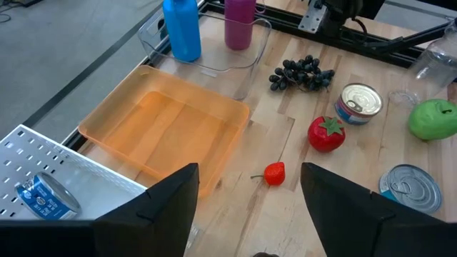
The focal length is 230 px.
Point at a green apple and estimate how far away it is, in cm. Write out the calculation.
Pixel: (432, 121)
Edge pixels: (432, 99), (432, 139)
Size in pixels = 139 − 99 = 40 px
Actual size ≈ 7.8 cm
Depth = focal length × actual size / size in pixels = 230 × 7.8 / 40 = 44.9 cm
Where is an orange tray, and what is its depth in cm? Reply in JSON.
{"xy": [164, 123], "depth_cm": 48.1}
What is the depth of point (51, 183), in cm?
34.5
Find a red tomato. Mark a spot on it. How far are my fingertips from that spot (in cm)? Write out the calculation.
Where the fingertips would meet: at (251, 171), depth ≈ 11.0 cm
Red tomato: at (325, 130), depth ≈ 41.2 cm
Ahead = object depth − fingertip depth = 41.2 − 11.0 = 30.2 cm
Right of the fingertips ≈ 16.0 cm
Down from the fingertips ≈ -1.8 cm
Straight-line distance = √(ahead² + right² + down²) = √(30.2² + 16.0² + (-1.8)²) = 34.2 cm
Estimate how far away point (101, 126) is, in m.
0.446
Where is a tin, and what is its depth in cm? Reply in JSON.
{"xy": [408, 185], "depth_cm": 39.0}
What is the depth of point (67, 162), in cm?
41.0
